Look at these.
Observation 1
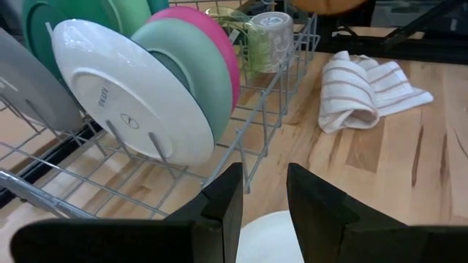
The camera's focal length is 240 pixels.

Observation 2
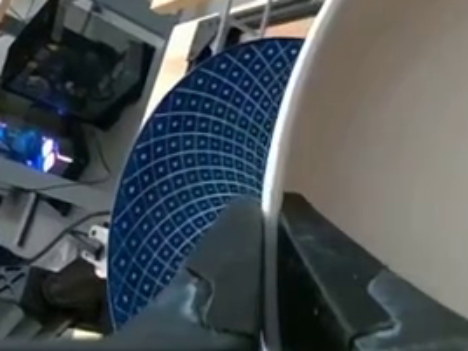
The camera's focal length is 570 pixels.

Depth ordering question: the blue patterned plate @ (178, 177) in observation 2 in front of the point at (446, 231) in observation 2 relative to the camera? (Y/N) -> N
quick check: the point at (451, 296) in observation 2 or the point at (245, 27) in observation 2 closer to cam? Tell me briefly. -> The point at (451, 296) in observation 2, by the look of it.
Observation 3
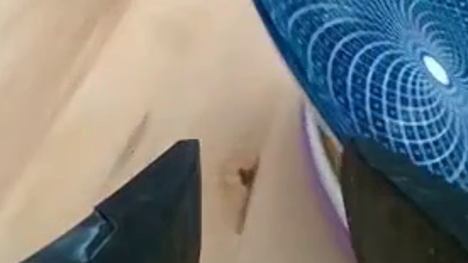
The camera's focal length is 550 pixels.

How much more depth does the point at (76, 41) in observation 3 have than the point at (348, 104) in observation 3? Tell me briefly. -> About 12.5 cm further away.
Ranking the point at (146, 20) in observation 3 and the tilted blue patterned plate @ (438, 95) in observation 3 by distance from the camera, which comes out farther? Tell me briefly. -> The point at (146, 20) in observation 3 is the farther one.
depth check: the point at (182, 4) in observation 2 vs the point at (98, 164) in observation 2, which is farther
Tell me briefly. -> My answer is the point at (98, 164) in observation 2.
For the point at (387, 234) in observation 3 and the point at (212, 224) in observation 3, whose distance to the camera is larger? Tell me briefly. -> The point at (212, 224) in observation 3 is more distant.
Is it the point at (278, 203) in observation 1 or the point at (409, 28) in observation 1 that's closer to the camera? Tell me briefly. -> The point at (278, 203) in observation 1 is in front.
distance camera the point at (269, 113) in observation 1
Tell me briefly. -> The depth is 48.1 cm.
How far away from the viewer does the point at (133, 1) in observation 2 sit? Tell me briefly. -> The camera is 235.9 cm from the point at (133, 1) in observation 2.
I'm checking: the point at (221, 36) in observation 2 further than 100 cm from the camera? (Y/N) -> N
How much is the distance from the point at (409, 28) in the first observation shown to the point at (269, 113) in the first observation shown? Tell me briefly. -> About 37.1 cm.
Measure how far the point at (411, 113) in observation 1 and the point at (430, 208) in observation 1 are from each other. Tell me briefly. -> Straight line: 19.6 cm.
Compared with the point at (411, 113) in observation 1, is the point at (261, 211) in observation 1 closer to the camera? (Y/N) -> Y
